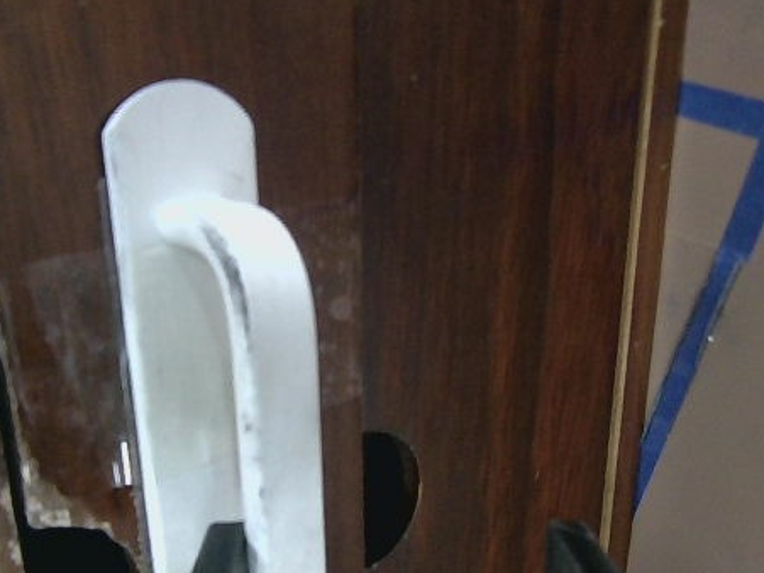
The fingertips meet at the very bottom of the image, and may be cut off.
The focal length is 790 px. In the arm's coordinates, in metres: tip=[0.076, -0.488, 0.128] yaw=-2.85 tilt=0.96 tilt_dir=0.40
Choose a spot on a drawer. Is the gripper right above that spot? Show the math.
Drawer: at (498, 261)
Going straight down, the gripper lands at: (398, 552)
Offset right in the picture ≈ -0.036 m, after correcting for the viewing angle (in raw pixels, the point is right of the landing spot)
Offset up in the picture ≈ 0.048 m
Picture right, in the arm's axes = (cos(yaw), sin(yaw)) = (cos(-2.85), sin(-2.85)) = (-0.958, -0.287)
Picture up, in the arm's axes = (-sin(yaw), cos(yaw)) = (0.287, -0.958)
Move = offset right * picture right + offset up * picture up = -0.036 * (-0.958, -0.287) + 0.048 * (0.287, -0.958) = (0.048, -0.036) m
Target = tip + move = (0.076, -0.488) + (0.048, -0.036) = (0.124, -0.524) m
Length of the move = sqrt(0.048^2 + (-0.036)^2) = 0.060 m
Lined up (within 0.02 m)? 0.060 >= 0.02, so no
